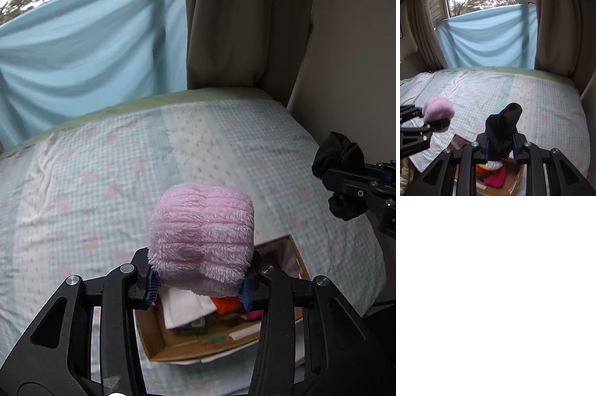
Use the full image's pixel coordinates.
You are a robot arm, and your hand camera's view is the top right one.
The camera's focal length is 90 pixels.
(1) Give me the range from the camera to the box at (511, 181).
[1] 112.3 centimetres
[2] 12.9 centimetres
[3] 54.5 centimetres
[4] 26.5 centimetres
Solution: 4
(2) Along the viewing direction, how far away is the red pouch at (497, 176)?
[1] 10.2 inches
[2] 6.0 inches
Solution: 1
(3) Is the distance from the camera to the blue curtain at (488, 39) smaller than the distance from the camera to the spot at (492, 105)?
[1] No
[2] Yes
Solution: 1
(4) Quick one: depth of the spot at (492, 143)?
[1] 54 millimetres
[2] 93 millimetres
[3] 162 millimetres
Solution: 2
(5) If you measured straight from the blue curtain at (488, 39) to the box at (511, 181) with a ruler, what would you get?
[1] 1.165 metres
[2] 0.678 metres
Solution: 1
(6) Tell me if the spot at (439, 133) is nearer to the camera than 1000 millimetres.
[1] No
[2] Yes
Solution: 2
